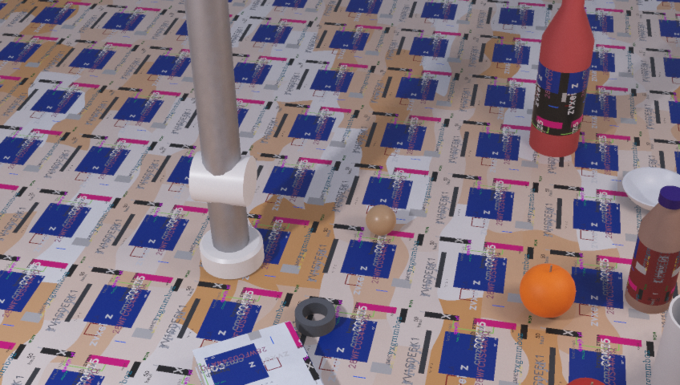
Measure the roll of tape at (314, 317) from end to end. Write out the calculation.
True size ~ 4.9 cm
Edge pixels: (295, 317), (334, 317)
Size in pixels = 334 - 295 = 39 px
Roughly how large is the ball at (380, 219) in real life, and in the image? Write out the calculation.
True size ~ 4.1 cm
Edge pixels: (380, 204), (380, 234)
Size in pixels = 234 - 204 = 30 px
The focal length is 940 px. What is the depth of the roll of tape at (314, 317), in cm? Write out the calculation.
Distance = focal length * true size / size in pixels = 940 * 4.9 / 39 = 118.1 cm
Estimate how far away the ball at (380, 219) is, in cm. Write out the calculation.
Distance = focal length * true size / size in pixels = 940 * 4.1 / 30 = 128.5 cm
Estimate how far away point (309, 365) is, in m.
1.092
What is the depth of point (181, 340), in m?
1.170
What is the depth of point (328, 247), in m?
1.306
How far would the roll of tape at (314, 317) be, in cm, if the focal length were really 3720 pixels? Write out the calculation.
Distance = focal length * true size / size in pixels = 3720 * 4.9 / 39 = 467.4 cm
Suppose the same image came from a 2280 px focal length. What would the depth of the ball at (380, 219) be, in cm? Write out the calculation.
Distance = focal length * true size / size in pixels = 2280 * 4.1 / 30 = 311.6 cm
